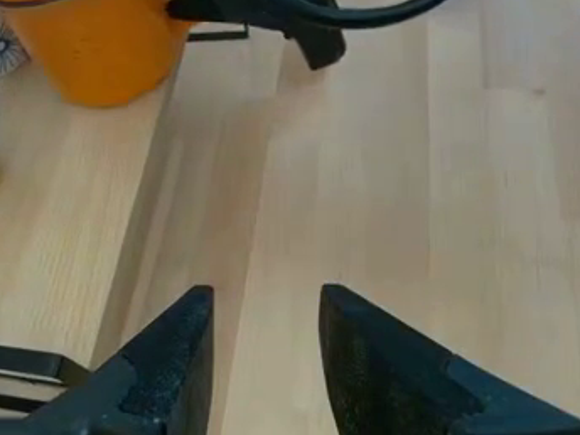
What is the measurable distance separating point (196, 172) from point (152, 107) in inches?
6.18

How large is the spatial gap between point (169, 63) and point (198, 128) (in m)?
0.174

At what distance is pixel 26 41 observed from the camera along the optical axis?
0.307 meters

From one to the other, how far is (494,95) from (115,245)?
0.372m

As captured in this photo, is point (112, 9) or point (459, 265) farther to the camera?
point (459, 265)

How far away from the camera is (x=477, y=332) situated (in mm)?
411

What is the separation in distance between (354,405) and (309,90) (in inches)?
18.90

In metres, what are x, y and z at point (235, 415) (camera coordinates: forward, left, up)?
(0.397, 0.041, -0.144)

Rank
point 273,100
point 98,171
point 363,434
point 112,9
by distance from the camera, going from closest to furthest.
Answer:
point 363,434, point 112,9, point 98,171, point 273,100

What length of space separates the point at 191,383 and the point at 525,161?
459 mm

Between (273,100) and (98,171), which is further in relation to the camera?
(273,100)

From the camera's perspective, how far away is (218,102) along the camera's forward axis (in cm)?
54.8

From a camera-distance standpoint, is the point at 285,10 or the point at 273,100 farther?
the point at 273,100

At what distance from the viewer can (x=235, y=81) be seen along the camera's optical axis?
1.838 feet

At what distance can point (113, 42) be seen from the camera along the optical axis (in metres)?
0.314

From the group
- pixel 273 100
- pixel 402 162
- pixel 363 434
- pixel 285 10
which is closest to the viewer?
pixel 363 434

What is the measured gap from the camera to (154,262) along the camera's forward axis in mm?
467

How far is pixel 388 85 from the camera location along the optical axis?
0.533m

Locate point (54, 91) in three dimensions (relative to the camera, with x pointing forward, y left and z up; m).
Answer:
(0.371, 0.169, 0.091)

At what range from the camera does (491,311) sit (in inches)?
16.45

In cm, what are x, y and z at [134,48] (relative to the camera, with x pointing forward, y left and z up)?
(32.6, 9.7, 10.5)

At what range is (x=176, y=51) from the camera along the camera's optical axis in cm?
36.5

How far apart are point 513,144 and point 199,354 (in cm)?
46.2
